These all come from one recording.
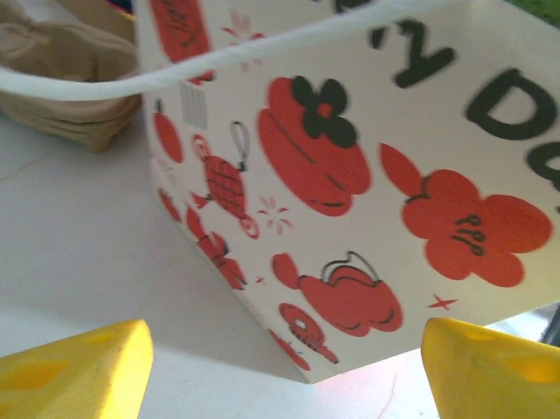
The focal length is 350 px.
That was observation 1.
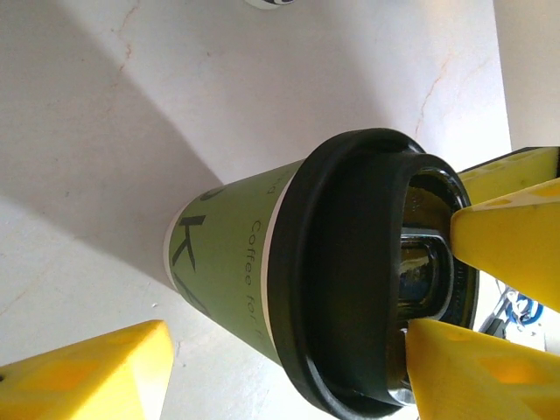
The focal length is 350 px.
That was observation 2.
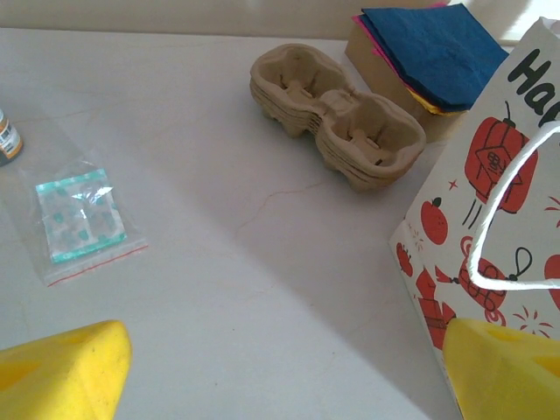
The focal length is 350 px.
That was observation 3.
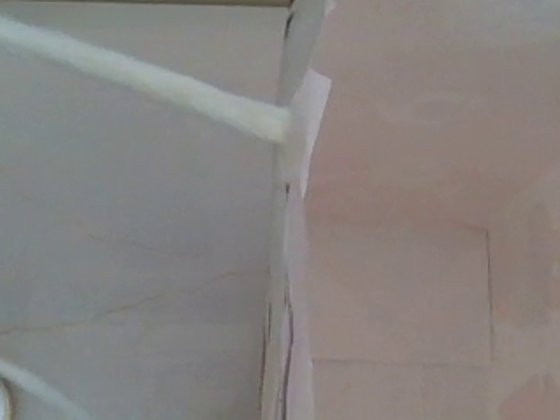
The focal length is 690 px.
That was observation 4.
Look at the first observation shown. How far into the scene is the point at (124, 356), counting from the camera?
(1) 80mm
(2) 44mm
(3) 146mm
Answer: (1) 80mm
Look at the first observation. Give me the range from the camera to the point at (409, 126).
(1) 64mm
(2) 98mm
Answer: (2) 98mm
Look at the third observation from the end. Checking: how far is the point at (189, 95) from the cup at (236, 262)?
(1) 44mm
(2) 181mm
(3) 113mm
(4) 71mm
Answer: (3) 113mm
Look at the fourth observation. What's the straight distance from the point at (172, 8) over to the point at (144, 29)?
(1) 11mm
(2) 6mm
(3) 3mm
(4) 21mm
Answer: (4) 21mm
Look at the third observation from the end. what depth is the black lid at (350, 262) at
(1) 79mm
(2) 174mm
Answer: (1) 79mm
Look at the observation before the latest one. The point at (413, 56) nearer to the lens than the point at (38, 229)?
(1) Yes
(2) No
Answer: (2) No
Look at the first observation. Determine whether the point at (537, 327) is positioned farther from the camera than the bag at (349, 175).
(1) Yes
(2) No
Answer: (1) Yes
